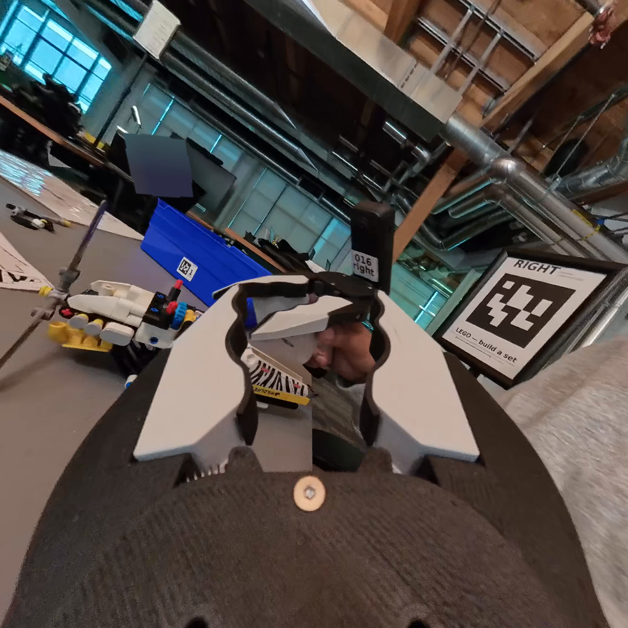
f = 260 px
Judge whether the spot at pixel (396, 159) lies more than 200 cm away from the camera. yes
